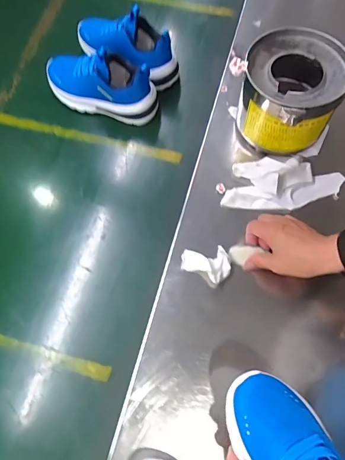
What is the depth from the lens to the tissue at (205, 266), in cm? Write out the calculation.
Opposite edges: (180, 267), (231, 267)
Actual size parallel to the image plane ≈ 7.0 cm
Apparent size = 231 - 180 = 51 px
Focal length ≈ 350 px
Distance = focal length * actual size / apparent size = 350 * 7.0 / 51 = 48.0 cm
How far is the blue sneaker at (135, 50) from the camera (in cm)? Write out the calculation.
Opposite edges: (77, 26), (178, 77)
Actual size parallel to the image plane ≈ 19.7 cm
Apparent size = sqrt((178 - 77)^2 + (77 - 26)^2) = 113 px
Distance = focal length * actual size / apparent size = 350 * 19.7 / 113 = 61.0 cm
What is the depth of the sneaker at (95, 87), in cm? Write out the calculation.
Opposite edges: (46, 70), (158, 98)
Actual size parallel to the image plane ≈ 19.4 cm
Apparent size = sqrt((158 - 46)^2 + (98 - 70)^2) = 115 px
Distance = focal length * actual size / apparent size = 350 * 19.4 / 115 = 59.0 cm
